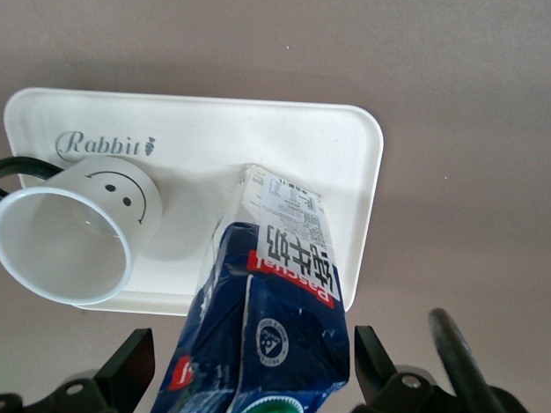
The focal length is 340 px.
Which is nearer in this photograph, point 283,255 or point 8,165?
point 283,255

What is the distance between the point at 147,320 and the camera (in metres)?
0.370

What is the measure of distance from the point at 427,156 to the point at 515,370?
30.0cm

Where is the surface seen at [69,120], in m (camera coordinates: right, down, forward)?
(-0.169, -0.071, 0.278)

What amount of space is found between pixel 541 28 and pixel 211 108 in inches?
9.99

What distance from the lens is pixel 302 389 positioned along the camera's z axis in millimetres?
126

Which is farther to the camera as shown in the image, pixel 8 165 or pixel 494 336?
pixel 494 336

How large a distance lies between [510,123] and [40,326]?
20.02 inches

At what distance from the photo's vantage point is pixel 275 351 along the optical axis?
13.2 centimetres

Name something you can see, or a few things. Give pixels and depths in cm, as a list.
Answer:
- tray [258,128]: 28.1 cm
- milk [270,313]: 14.2 cm

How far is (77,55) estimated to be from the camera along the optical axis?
0.863 ft

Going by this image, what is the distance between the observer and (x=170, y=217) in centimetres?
31.7

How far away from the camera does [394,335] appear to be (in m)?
0.377

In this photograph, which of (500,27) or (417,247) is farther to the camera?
(417,247)

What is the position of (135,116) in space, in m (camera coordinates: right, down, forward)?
(-0.114, -0.073, 0.278)

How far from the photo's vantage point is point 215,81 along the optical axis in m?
0.269

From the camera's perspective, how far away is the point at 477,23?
0.814 ft

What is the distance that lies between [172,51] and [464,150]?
0.251 metres
